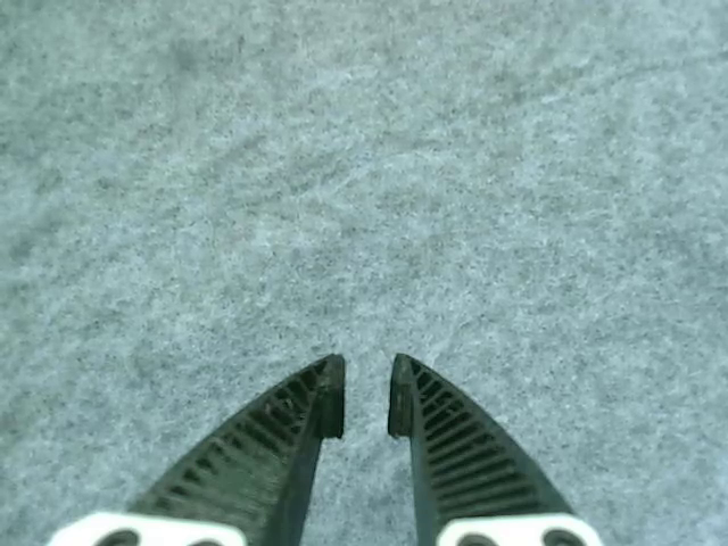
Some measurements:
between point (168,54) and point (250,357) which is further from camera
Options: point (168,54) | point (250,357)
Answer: point (168,54)
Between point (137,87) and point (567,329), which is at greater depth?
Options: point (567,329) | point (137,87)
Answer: point (137,87)
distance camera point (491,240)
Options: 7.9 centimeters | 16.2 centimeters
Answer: 16.2 centimeters
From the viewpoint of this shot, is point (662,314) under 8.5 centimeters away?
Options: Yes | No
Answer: No
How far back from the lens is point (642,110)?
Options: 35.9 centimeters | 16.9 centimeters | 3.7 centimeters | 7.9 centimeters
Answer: 16.9 centimeters
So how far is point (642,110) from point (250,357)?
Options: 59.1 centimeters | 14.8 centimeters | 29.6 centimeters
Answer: 14.8 centimeters
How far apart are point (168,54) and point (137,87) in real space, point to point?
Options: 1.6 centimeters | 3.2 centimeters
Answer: 1.6 centimeters
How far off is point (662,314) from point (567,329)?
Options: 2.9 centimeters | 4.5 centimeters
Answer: 2.9 centimeters
